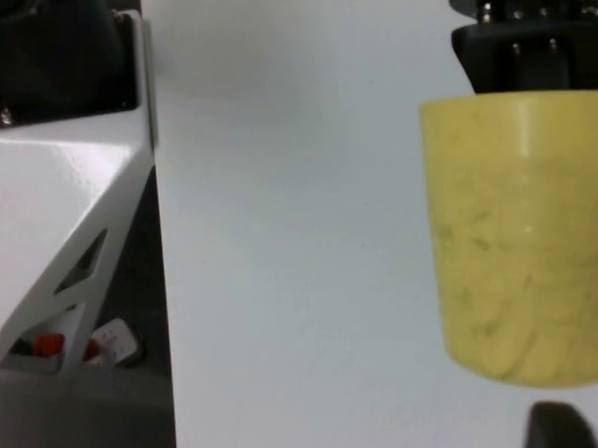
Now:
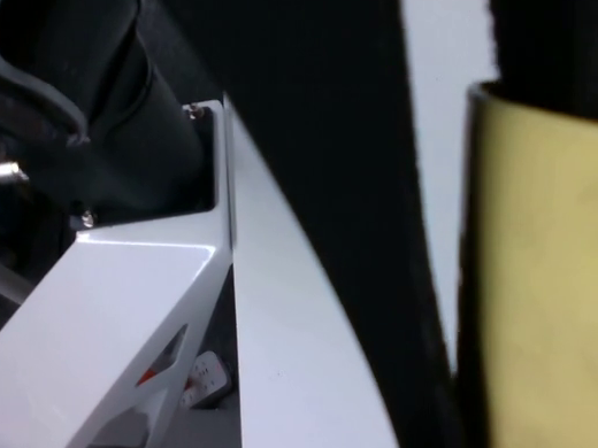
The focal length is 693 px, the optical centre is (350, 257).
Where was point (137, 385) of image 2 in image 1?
[55, 293]
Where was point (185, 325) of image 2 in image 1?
[104, 231]
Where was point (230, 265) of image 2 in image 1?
[152, 167]
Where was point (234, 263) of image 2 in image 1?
[156, 164]
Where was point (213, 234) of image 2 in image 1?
[133, 135]
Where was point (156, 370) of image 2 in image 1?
[75, 280]
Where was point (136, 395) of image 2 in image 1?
[53, 306]
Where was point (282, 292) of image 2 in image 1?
[206, 190]
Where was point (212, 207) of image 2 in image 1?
[134, 107]
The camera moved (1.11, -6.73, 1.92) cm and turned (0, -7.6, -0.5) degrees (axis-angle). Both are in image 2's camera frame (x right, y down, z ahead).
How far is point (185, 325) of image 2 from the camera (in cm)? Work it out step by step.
Same point in image 1: (104, 231)
Lens distortion: small
With the camera's turn undone = (104, 231) rotated by (0, 7.6, 0.5) degrees = (204, 230)
Shift in y = 230 - 325 = -95 px
Pixels from centre = 230 - 257 = -27 px
Depth = (focal length * move down - pixels from centre * move ahead) / shift = (693 * (-6.73) - (-27) * 1.92) / (-95) = (-4663.89 - (-51.84)) / (-95) = -4612.05 / (-95) = 48.5 cm
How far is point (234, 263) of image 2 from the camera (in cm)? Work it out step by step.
Same point in image 1: (156, 164)
Lens distortion: small
With the camera's turn undone = (156, 164) rotated by (0, 7.6, 0.5) degrees = (253, 165)
Shift in y = 165 - 263 = -98 px
Pixels from centre = 165 - 257 = -92 px
Depth = (focal length * move down - pixels from centre * move ahead) / shift = (693 * (-6.73) - (-92) * 1.92) / (-98) = (-4663.89 - (-176.64)) / (-98) = -4487.25 / (-98) = 45.8 cm
